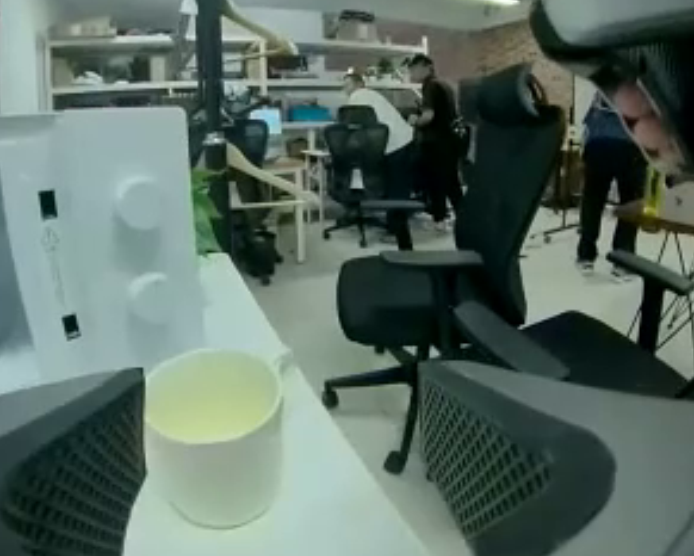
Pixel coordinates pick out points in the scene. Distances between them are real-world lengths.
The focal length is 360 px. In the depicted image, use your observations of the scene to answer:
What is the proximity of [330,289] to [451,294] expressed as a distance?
1.386m

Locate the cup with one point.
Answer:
[215,433]

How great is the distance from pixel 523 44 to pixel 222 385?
568.0 centimetres

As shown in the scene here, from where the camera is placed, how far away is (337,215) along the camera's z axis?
3508 mm

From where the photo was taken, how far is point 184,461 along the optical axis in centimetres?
17.6

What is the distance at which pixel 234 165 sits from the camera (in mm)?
745

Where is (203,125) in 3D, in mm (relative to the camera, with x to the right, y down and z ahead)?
(-293, -309, 652)

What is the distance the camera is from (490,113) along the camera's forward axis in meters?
1.034

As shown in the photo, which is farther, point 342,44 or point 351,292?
point 342,44

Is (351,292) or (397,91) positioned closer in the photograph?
(351,292)

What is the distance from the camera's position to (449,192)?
3.262 metres

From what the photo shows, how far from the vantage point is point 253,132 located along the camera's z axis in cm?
195.3

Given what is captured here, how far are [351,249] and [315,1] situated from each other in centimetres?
285.5

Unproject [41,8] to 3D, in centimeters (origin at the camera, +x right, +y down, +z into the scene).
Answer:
(-257.9, -218.1, 179.0)

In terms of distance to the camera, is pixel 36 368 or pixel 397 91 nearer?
pixel 36 368

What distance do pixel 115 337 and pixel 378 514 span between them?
8.81 inches

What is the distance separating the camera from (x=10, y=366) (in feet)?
0.761

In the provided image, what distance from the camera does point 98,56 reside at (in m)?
2.373
